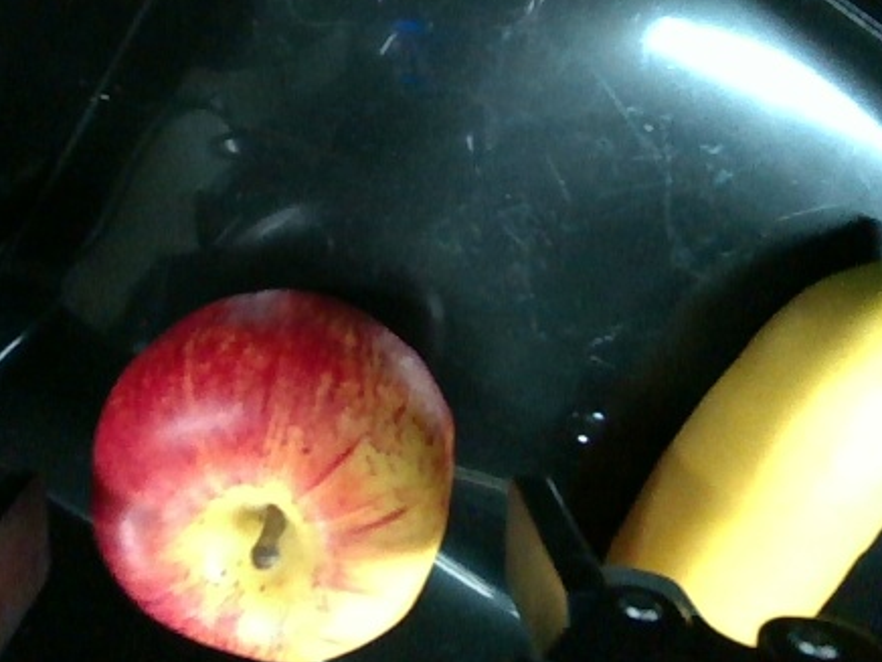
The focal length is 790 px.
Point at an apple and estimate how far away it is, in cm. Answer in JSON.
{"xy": [276, 436], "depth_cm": 13.4}
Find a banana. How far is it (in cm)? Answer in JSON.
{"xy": [812, 440], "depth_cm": 15.6}
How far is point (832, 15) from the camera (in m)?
0.167
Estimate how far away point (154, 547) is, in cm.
14.3
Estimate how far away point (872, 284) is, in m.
0.160
